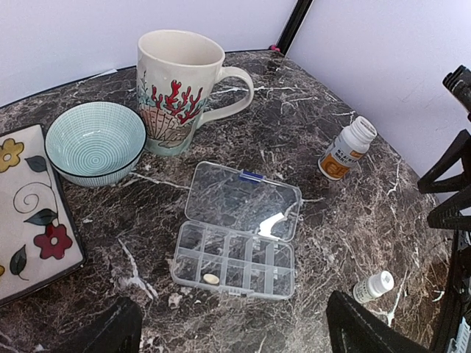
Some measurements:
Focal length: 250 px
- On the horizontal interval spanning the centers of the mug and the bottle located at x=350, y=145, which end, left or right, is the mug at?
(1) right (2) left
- 2
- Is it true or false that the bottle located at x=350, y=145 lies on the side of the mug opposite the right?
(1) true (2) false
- 2
